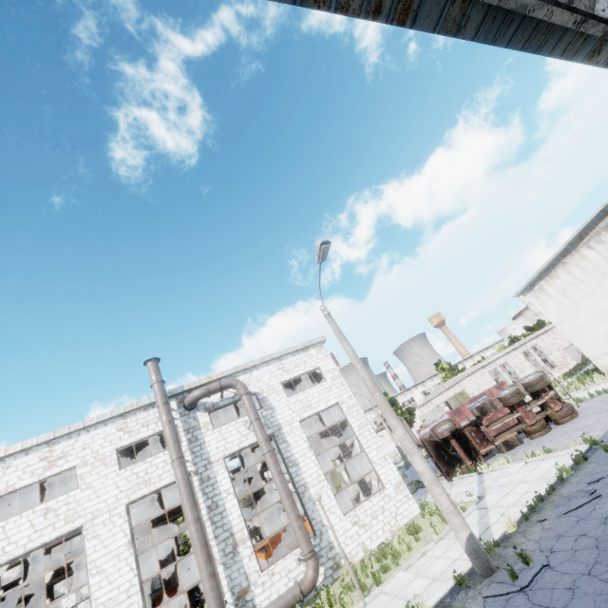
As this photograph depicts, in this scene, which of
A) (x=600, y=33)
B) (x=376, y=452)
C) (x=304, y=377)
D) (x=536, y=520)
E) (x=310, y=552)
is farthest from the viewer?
(x=304, y=377)

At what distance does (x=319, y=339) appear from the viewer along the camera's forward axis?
21.0 m

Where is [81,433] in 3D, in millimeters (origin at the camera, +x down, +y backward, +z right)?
(6385, -14969, -10969)

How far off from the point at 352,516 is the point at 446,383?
25162 mm

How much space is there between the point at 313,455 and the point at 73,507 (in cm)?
1113

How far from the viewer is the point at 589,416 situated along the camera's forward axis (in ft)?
50.9

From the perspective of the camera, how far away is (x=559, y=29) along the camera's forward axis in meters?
5.33

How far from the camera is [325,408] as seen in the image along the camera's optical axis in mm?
18500

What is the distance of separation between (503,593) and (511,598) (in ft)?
0.59

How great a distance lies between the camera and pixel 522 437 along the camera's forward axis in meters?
19.1

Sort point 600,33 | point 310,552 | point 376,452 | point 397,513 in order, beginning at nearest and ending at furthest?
point 600,33, point 310,552, point 397,513, point 376,452

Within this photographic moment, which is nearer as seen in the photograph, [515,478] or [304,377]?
[515,478]

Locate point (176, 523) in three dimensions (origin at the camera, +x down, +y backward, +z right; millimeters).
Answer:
(36737, -50781, -21344)

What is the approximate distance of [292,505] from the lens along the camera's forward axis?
14062 millimetres

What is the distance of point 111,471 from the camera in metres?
14.3

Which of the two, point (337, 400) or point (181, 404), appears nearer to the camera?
point (181, 404)

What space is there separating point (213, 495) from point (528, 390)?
18.3m

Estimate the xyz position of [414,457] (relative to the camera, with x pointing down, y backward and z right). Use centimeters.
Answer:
(461, -912, 332)

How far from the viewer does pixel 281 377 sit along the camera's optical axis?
1905cm

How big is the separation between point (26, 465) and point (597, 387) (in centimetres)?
3326

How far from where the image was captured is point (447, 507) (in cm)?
845

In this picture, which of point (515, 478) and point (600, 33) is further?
point (515, 478)

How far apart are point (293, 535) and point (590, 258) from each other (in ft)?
85.9
